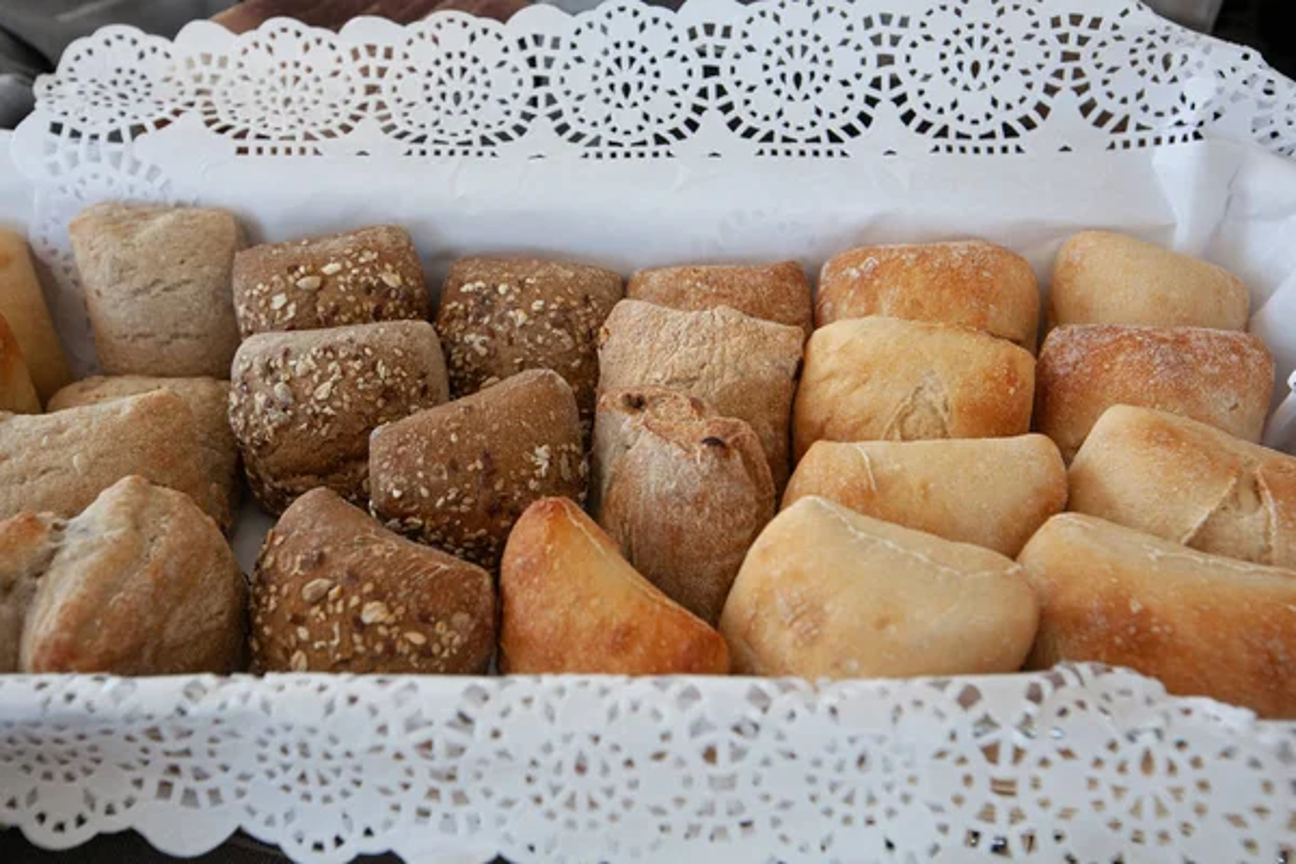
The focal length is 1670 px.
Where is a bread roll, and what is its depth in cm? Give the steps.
Position in the image: (873, 601)
Opposite edges: (731, 592), (1035, 614)
Size in the image = √((1035 − 731)² + (614 − 592)²) = 305 px
True size ≈ 8.5 cm
Depth = focal length × true size ÷ size in the image = 1670 × 8.5 ÷ 305 = 46.5 cm
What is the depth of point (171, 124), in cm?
64.3
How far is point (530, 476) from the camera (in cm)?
53.8
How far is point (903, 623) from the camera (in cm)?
45.6
